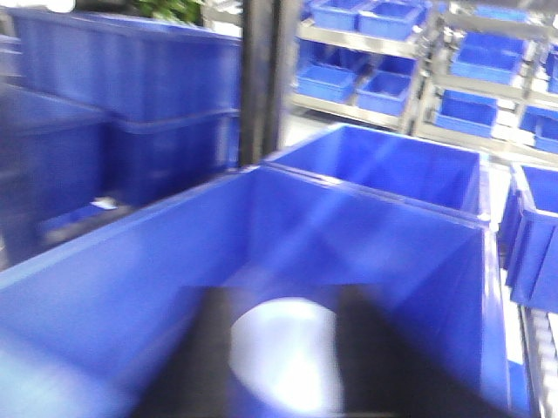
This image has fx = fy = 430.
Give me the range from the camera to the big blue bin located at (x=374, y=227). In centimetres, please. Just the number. 61.5
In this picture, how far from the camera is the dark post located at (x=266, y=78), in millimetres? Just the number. 874
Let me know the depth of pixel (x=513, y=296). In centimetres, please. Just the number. 71.7
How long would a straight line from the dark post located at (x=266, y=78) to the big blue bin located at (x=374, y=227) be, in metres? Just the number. 0.415
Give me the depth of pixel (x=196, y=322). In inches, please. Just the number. 4.1
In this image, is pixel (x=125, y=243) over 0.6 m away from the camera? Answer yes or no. no
